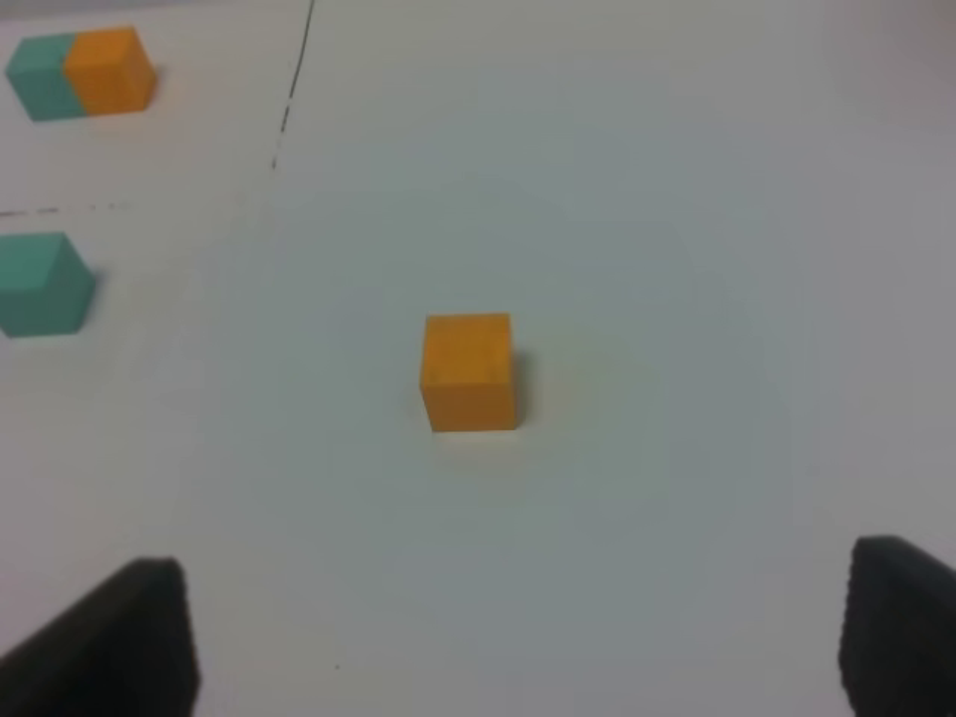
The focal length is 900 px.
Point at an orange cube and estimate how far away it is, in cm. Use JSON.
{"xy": [471, 372], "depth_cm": 40.4}
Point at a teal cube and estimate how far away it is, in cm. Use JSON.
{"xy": [44, 283], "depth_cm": 46.4}
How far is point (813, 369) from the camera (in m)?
0.437
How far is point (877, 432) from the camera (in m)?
0.412
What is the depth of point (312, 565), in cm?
39.7
